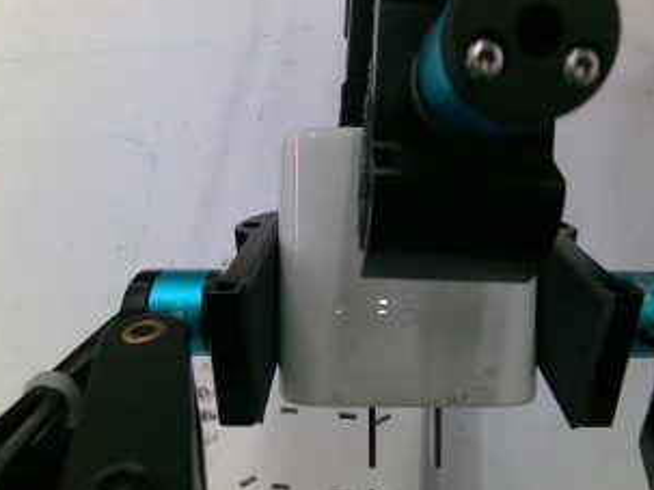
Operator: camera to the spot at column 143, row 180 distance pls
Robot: approx. 12in
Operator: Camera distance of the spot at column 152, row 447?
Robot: approx. 2in
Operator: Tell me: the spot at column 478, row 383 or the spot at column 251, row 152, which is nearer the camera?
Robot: the spot at column 478, row 383
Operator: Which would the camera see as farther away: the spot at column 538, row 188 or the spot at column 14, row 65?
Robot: the spot at column 14, row 65
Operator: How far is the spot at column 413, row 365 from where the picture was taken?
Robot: approx. 3in
